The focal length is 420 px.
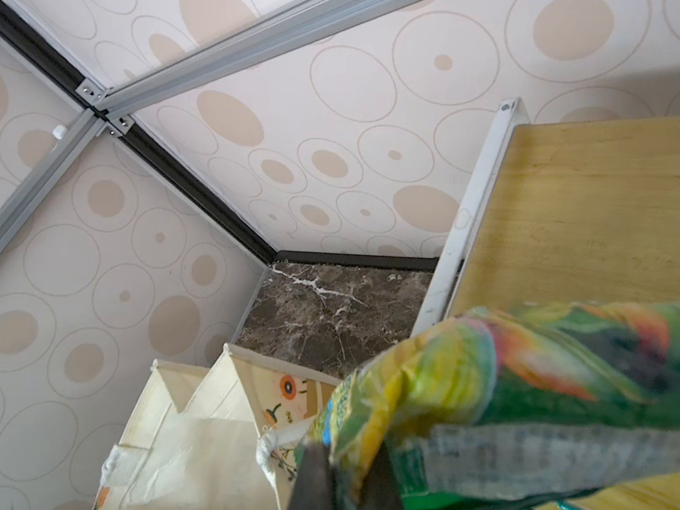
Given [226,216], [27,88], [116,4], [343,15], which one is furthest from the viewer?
[226,216]

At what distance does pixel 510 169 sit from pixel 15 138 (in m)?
0.679

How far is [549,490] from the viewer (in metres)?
0.100

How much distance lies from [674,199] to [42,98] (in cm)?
77.1

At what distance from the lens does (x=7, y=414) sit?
0.617 m

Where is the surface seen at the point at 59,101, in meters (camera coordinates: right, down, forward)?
(-0.434, -0.225, 0.641)

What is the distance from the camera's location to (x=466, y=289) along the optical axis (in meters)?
0.241

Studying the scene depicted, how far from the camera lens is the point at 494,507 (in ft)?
0.350

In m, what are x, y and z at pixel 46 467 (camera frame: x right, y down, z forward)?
(-0.441, 0.296, 0.659)

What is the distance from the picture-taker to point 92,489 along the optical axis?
712 mm

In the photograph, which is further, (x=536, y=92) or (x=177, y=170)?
(x=177, y=170)

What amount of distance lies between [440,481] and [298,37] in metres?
0.379

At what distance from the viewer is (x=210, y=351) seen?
2.873 feet

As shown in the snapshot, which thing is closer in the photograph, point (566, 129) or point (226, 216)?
point (566, 129)

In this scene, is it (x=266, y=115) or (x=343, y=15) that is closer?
(x=343, y=15)

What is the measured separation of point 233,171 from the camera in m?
0.734

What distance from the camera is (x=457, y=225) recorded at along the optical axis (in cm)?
23.7

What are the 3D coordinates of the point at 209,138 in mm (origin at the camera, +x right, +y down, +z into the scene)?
(-209, -179, 670)

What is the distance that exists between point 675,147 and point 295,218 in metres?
0.635

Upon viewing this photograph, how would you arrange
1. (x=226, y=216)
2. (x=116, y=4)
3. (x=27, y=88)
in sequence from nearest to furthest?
(x=116, y=4)
(x=27, y=88)
(x=226, y=216)

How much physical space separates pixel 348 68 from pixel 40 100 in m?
0.493

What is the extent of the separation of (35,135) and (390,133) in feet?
1.736

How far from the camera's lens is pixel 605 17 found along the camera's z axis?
0.309 metres
